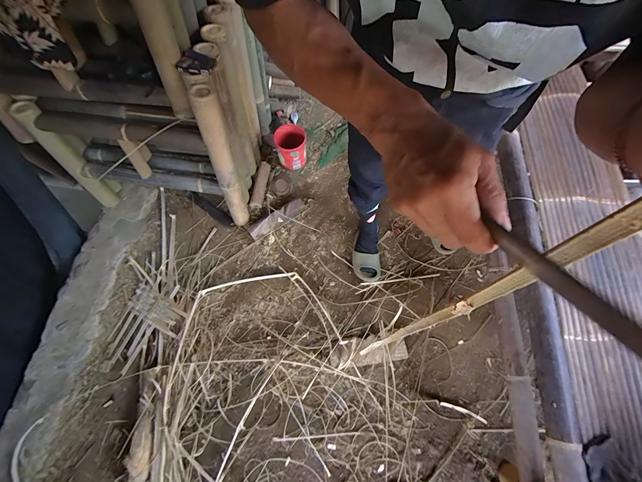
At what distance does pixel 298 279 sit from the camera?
47.62 inches

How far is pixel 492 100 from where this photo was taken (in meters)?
0.438

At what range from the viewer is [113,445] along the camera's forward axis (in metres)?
1.030

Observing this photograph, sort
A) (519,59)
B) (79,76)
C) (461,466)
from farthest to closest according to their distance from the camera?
1. (461,466)
2. (79,76)
3. (519,59)

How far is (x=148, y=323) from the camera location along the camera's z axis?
1133 millimetres

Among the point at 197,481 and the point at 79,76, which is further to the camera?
the point at 197,481

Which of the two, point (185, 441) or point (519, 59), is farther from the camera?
point (185, 441)

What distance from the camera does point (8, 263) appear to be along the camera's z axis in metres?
1.116

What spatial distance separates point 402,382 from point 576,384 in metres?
0.510

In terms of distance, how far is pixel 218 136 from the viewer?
901 mm

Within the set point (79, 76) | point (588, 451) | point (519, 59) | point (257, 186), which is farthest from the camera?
point (257, 186)

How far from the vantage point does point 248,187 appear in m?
1.287

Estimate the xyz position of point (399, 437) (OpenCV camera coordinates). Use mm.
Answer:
(279, 701, 1014)

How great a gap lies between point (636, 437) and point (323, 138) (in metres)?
1.443

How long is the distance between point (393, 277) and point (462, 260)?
298 mm

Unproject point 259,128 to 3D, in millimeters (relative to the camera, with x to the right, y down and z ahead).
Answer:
(-289, -527, 1330)

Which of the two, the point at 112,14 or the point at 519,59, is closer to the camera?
the point at 519,59

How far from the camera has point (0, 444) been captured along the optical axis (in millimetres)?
987

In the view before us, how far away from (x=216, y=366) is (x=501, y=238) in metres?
1.162

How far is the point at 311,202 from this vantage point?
1317 millimetres

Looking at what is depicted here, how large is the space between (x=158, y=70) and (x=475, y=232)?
94.7cm

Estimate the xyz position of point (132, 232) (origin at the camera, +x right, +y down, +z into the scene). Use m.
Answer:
(-0.838, -0.040, 1.264)

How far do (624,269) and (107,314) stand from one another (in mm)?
1787
